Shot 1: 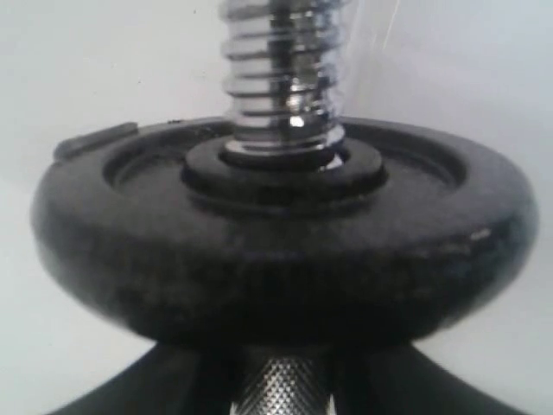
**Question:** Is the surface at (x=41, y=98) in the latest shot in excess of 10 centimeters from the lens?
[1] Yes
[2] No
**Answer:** [1] Yes

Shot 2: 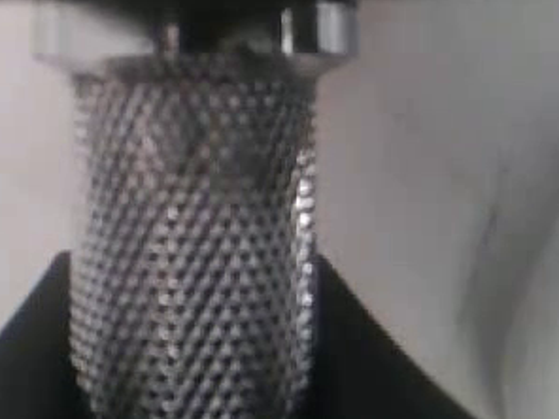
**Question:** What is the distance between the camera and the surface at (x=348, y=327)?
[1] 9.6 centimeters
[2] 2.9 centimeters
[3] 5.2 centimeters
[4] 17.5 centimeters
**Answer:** [1] 9.6 centimeters

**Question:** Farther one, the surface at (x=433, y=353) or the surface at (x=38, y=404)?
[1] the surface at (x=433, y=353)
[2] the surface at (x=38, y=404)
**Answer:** [1] the surface at (x=433, y=353)

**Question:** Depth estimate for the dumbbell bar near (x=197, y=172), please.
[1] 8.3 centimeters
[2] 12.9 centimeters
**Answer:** [1] 8.3 centimeters

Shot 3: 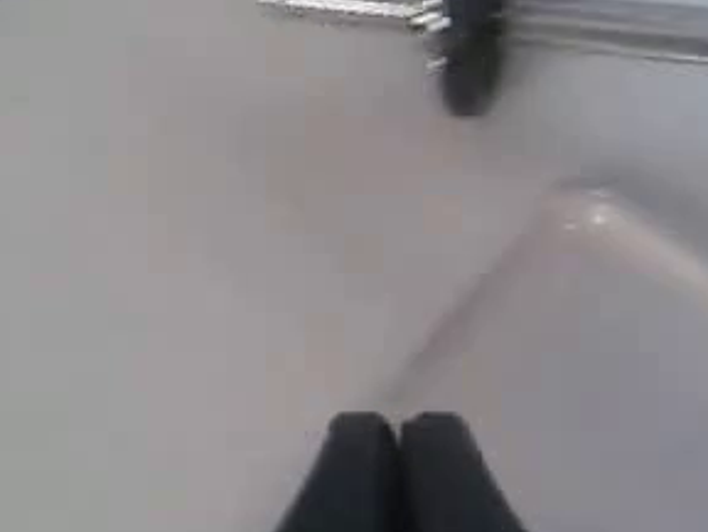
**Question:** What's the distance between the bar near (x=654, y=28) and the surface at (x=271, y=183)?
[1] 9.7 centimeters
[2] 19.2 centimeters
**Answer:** [2] 19.2 centimeters

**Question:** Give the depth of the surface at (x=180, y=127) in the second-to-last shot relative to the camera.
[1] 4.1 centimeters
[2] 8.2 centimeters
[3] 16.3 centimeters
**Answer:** [2] 8.2 centimeters

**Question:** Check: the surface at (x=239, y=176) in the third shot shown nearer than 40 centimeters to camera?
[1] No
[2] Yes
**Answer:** [1] No

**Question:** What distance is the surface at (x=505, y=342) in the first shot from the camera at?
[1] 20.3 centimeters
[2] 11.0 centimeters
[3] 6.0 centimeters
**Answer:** [1] 20.3 centimeters

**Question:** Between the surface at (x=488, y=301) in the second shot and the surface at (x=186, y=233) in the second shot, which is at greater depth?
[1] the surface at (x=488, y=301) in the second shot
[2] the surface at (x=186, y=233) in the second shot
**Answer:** [1] the surface at (x=488, y=301) in the second shot

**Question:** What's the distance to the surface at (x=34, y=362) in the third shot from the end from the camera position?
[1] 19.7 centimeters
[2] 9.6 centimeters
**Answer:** [1] 19.7 centimeters

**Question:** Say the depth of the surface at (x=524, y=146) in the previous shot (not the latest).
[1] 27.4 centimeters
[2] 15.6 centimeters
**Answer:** [2] 15.6 centimeters

